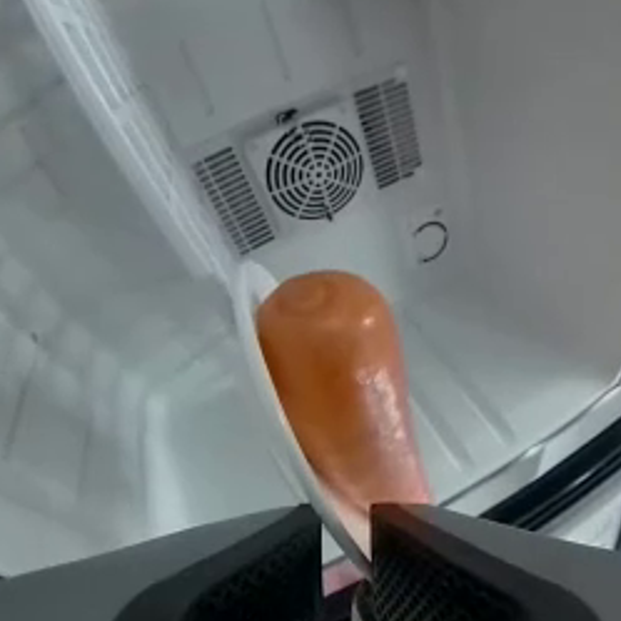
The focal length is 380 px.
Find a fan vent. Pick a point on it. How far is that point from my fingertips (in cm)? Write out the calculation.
Where the fingertips would meet: at (366, 495), depth ≈ 11.0 cm
Fan vent: at (312, 165), depth ≈ 28.3 cm
Forward = object depth − fingertip depth = 28.3 − 11.0 = 17.3 cm
Right of the fingertips ≈ -3.0 cm
Down from the fingertips ≈ -17.6 cm
Straight-line distance = √(forward² + right² + down²) = √(17.3² + (-3.0)² + (-17.6)²) = 24.9 cm
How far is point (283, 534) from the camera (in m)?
0.083
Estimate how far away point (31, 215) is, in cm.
22.3
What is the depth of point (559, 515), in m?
0.244
